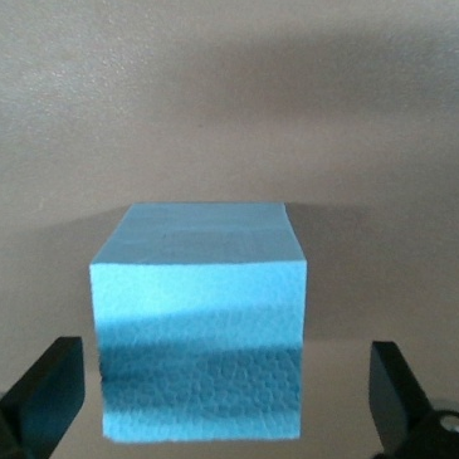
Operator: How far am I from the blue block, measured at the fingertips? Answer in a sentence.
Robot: The Euclidean distance from the gripper fingertips to the blue block is 4.0 centimeters.
